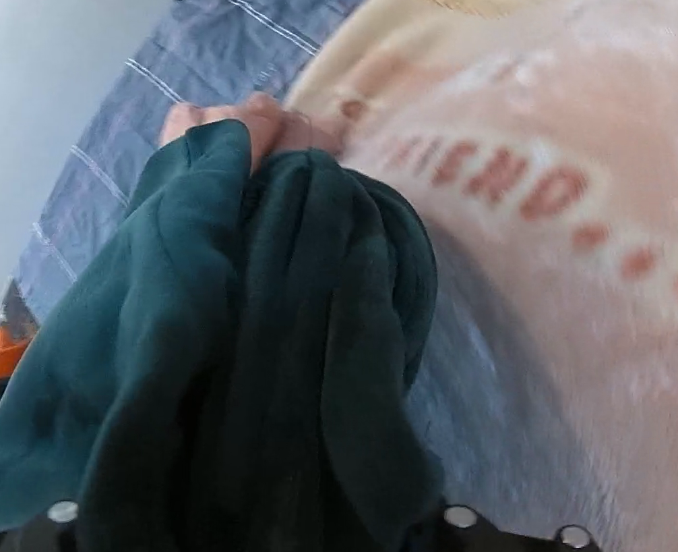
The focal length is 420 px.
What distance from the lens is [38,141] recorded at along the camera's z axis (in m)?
1.03

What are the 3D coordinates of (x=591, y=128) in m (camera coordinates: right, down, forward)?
(0.105, -0.062, 0.139)

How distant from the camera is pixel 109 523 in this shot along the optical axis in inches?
2.42

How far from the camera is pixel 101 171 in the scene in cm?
100.3

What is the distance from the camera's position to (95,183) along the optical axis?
1011mm

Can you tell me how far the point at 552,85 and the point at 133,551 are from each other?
0.775ft

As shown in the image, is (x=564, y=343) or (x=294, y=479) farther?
(x=564, y=343)

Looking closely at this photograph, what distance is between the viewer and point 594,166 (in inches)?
5.18

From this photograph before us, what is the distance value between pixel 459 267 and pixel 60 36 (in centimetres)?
136.6

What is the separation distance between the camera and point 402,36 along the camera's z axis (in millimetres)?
496

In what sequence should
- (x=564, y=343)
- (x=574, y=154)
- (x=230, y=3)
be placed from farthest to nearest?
(x=230, y=3)
(x=574, y=154)
(x=564, y=343)

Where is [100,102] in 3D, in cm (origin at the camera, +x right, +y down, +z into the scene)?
(-68.6, -55.6, 102.5)

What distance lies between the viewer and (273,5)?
853mm

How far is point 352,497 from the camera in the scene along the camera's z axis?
0.266 feet

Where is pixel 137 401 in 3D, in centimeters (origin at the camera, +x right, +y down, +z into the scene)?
(-4.1, 2.5, 7.5)

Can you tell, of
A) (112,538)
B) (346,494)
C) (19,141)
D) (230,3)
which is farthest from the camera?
(19,141)

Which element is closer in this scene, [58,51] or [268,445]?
[268,445]

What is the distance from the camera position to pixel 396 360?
98 mm

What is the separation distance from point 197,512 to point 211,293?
0.170 ft

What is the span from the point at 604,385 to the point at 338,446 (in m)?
0.08

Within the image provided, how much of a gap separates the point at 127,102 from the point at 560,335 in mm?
1163

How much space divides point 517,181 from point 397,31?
453 mm

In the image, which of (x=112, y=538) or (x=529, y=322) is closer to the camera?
(x=112, y=538)
